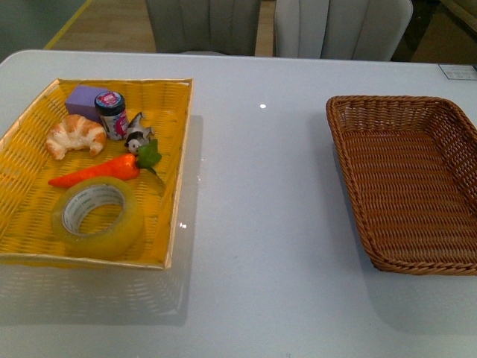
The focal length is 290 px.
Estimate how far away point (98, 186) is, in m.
0.432
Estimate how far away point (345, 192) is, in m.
0.421
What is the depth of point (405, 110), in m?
0.570
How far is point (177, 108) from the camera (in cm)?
60.1
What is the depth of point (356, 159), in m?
0.527
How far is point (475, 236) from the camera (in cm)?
43.7
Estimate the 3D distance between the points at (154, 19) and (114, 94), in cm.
96.1
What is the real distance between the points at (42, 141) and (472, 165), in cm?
75.4
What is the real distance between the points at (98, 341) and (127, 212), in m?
0.161
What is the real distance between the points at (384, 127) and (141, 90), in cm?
50.2
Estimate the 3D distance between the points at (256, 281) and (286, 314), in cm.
5.8
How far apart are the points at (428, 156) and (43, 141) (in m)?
0.704
